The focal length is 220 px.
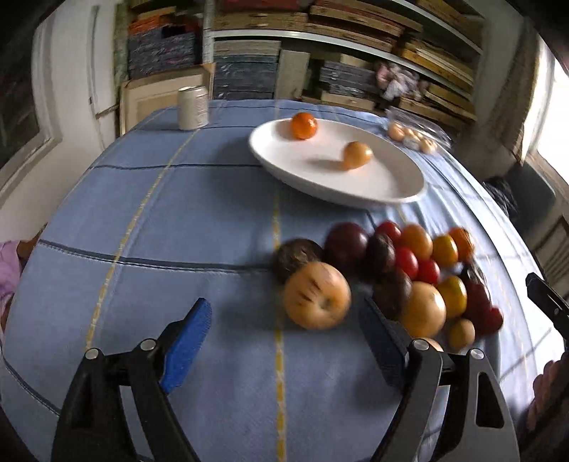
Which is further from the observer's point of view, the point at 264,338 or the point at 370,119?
the point at 370,119

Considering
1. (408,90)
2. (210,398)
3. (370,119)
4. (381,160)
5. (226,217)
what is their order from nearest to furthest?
(210,398), (226,217), (381,160), (370,119), (408,90)

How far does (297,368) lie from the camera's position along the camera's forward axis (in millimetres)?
129

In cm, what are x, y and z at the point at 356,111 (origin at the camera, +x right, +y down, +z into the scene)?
(21.3, -39.4, 55.3)

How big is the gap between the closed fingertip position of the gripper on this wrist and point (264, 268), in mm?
53

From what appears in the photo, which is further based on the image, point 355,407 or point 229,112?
point 229,112

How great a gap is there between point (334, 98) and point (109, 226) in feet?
4.45

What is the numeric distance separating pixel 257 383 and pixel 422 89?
1.62 metres

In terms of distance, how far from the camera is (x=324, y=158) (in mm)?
306

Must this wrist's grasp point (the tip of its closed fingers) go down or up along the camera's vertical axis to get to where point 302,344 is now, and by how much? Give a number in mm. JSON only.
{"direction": "down", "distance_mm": 37}

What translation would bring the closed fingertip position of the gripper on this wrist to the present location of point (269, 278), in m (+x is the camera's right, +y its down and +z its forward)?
(-0.013, -0.006, 0.042)

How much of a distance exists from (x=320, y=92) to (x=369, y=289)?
4.475 feet

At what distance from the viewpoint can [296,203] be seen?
238 millimetres

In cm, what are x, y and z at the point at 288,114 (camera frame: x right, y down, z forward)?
(0.7, -30.5, 46.2)

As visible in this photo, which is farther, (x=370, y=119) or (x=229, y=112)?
(x=370, y=119)

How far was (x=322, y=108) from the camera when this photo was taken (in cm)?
52.6

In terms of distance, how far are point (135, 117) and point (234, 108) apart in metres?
1.05

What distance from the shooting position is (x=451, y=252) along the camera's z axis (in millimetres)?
176

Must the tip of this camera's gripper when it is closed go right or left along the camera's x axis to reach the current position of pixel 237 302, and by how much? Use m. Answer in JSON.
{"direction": "left", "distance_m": 0.035}

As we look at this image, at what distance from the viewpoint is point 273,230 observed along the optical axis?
0.21 m

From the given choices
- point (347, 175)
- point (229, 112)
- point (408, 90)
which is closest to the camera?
point (347, 175)

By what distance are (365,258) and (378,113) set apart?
1451 mm

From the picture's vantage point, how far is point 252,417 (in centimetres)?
10.2

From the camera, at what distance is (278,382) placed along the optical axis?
121 millimetres

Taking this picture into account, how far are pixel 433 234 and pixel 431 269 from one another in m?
0.09

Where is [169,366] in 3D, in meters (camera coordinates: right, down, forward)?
(-0.042, 0.045, 0.062)

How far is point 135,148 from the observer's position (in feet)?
0.99
